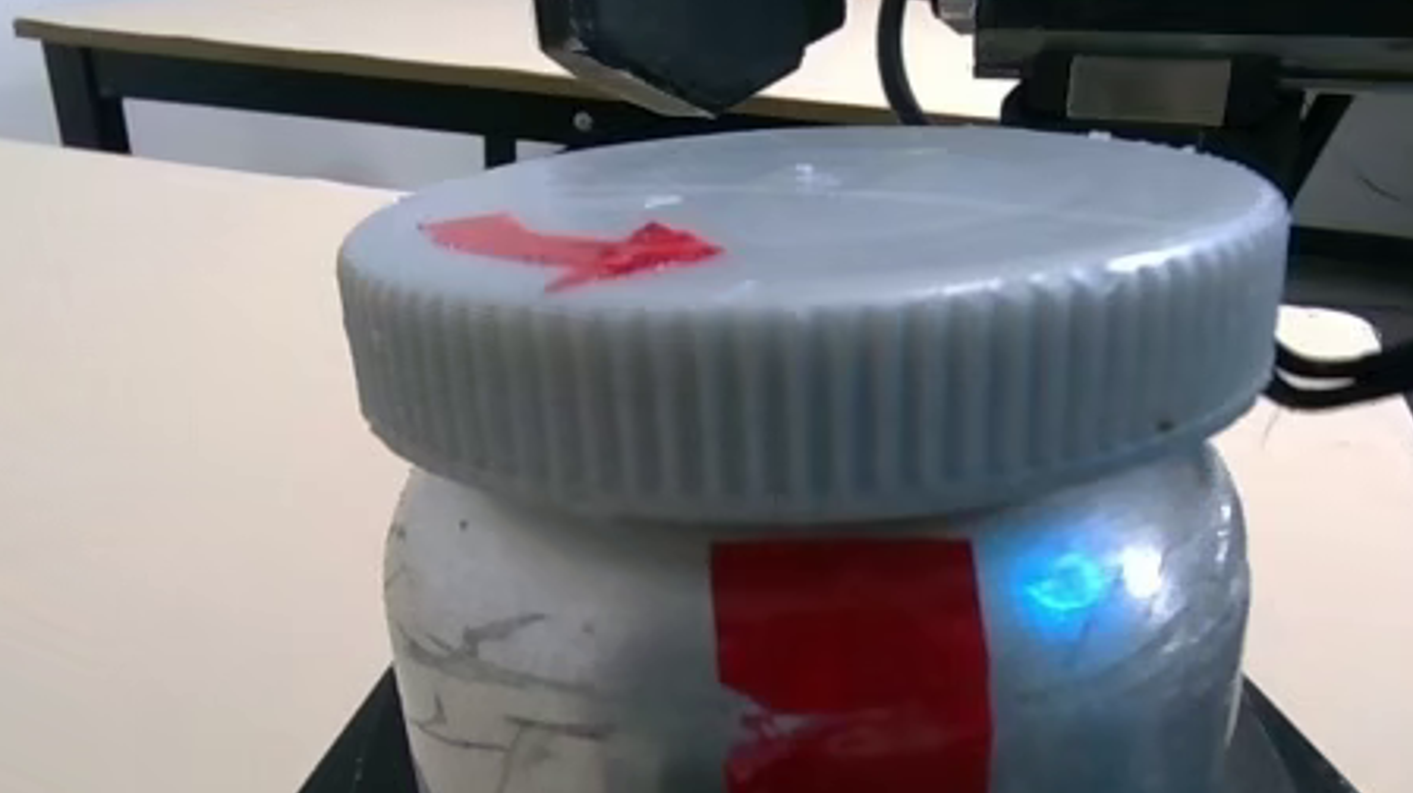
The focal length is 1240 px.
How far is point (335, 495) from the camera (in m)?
0.402
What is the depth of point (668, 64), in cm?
13.1
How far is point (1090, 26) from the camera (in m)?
0.165
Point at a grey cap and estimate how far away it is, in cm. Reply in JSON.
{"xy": [810, 303], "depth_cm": 6.0}
